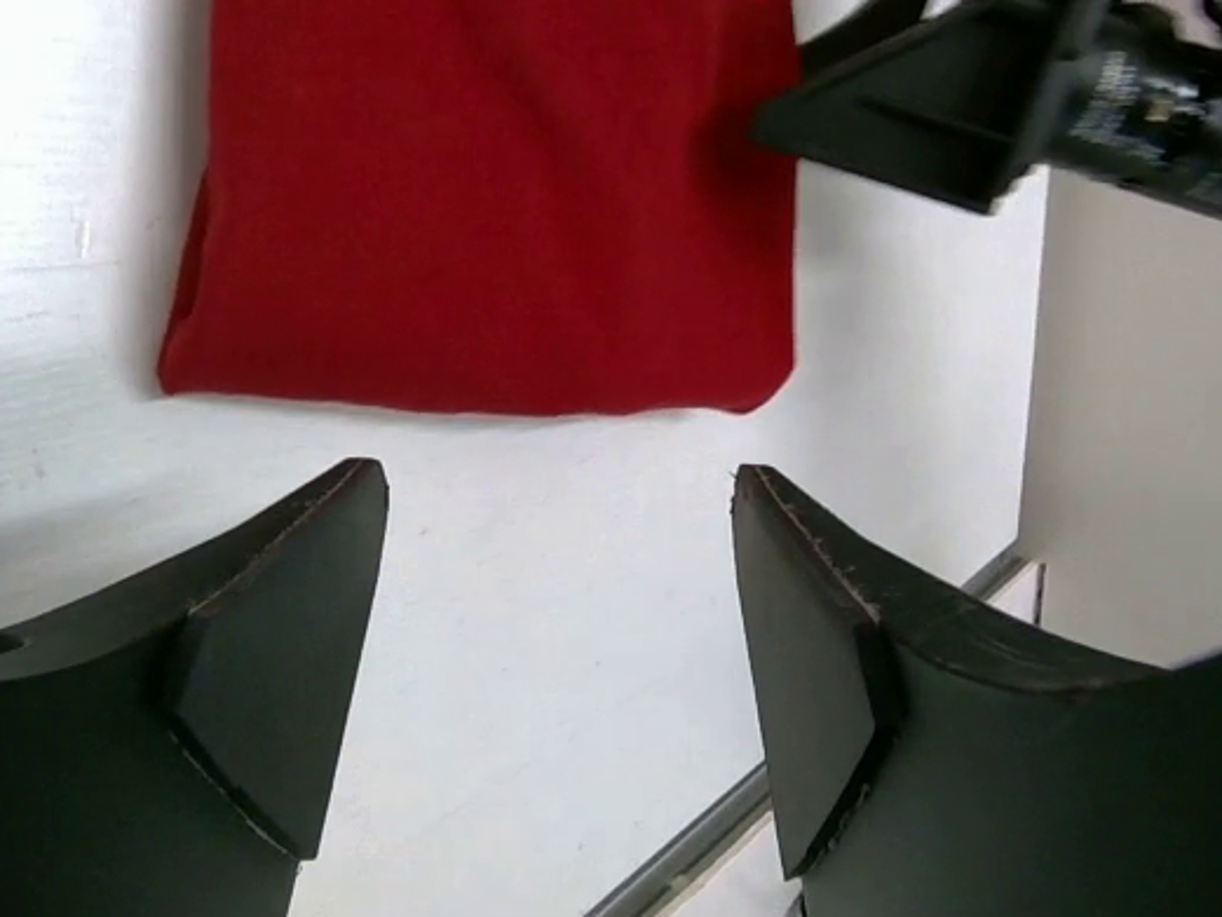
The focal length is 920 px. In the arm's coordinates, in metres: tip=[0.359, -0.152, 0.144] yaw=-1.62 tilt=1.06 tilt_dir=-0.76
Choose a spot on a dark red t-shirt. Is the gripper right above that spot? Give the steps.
Dark red t-shirt: pixel (503, 24)
Where the gripper would land: (200, 396)
Error right in the image ~ 0.083 m
Error up in the image ~ 0.097 m
Image right, in the arm's axes = (cos(yaw), sin(yaw)) = (cos(-1.62), sin(-1.62)) = (-0.049, -0.999)
Image up, in the arm's axes = (-sin(yaw), cos(yaw)) = (0.999, -0.049)
Move = error right * image right + error up * image up = 0.083 * (-0.049, -0.999) + 0.097 * (0.999, -0.049) = (0.093, -0.088) m
New position = tip + move = (0.359, -0.152) + (0.093, -0.088) = (0.452, -0.240) m
Length of the move = sqrt(0.093**2 + (-0.088)**2) = 0.128 m
Lined up (within 0.02 m)? 0.128 >= 0.02, so no
